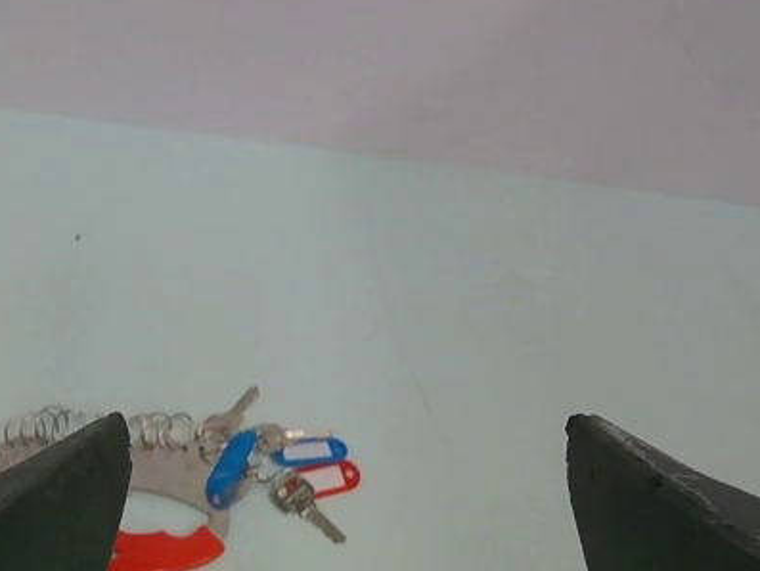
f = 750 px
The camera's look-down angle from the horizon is 39 deg.
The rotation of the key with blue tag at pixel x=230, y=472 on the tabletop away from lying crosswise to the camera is 75 deg.
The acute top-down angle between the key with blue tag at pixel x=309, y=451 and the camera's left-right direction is 16 deg.
